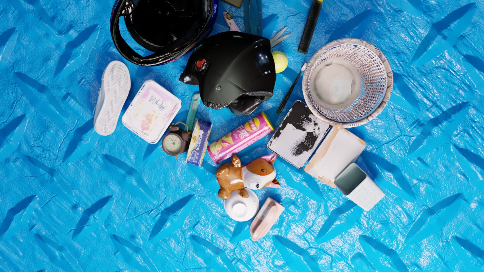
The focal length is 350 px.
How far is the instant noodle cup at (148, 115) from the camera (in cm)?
110.3
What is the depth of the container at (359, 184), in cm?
105.2
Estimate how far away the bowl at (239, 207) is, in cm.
112.1
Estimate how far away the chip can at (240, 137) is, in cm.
108.4
